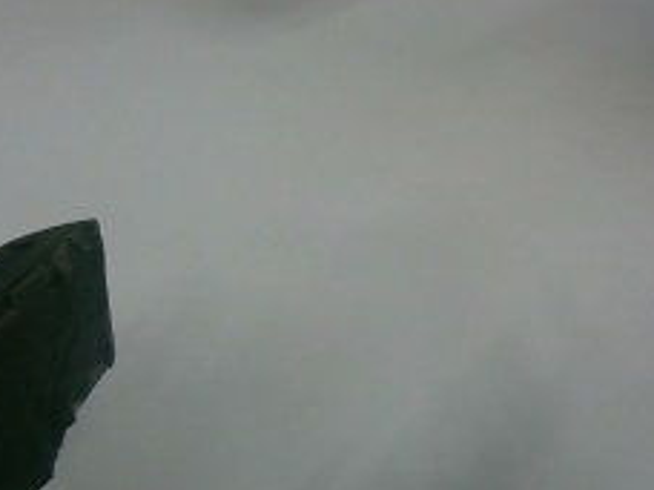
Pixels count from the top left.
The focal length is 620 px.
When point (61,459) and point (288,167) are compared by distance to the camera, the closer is point (61,459).
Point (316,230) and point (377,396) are 5.7 centimetres apart.
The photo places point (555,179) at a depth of 22.0 centimetres.
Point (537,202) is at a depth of 21.2 centimetres.
